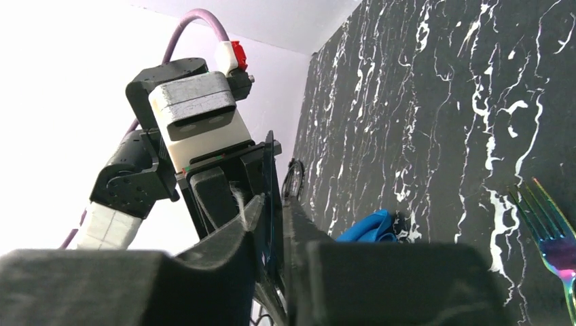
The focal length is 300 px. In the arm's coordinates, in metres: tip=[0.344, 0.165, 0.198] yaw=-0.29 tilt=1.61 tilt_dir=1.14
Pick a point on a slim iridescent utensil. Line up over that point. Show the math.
Slim iridescent utensil: pixel (551, 229)
Where the gripper would land: (549, 253)
Offset right in the picture ≈ 0.011 m
Offset up in the picture ≈ 0.012 m
Picture right, in the arm's axes = (cos(yaw), sin(yaw)) = (cos(-0.29), sin(-0.29)) = (0.958, -0.286)
Picture up, in the arm's axes = (-sin(yaw), cos(yaw)) = (0.286, 0.958)
Move = offset right × picture right + offset up × picture up = 0.011 × (0.958, -0.286) + 0.012 × (0.286, 0.958) = (0.014, 0.008) m
Goal = tip + move = (0.344, 0.165) + (0.014, 0.008) = (0.358, 0.173) m
Length of the move = √(0.014² + 0.008²) = 0.016 m
Lined up to begin with (within 0.02 m)? 0.016 < 0.02, so yes
